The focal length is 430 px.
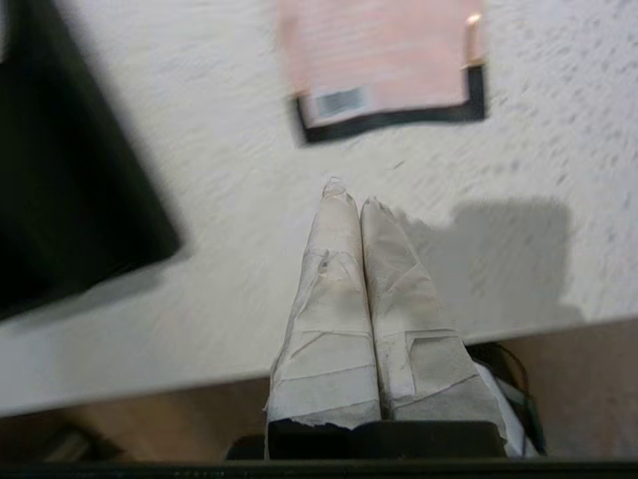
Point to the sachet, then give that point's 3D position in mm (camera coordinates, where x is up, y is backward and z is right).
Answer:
[383,72], at (69, -176, 27)

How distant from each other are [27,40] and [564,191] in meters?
0.269

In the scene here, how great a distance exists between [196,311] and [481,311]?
161 mm

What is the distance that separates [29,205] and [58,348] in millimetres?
156

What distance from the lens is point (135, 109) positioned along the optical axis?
0.721ft

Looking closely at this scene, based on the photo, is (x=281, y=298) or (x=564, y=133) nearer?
(x=564, y=133)

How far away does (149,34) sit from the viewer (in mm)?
202

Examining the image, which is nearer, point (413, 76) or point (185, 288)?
point (413, 76)

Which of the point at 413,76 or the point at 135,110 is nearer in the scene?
the point at 413,76

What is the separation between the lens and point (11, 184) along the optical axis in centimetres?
20.2

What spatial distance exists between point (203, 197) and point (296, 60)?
8.6 cm

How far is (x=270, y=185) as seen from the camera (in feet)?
0.692

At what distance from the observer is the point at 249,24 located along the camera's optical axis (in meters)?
0.186

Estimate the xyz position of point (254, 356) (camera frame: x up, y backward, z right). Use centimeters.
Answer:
(-7.1, -25.6, -3.8)

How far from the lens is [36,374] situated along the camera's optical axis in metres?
0.337

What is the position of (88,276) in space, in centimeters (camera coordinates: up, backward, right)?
(-1.9, -22.2, -12.0)

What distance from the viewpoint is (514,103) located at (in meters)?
0.165

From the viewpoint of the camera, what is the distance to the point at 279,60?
0.187 meters
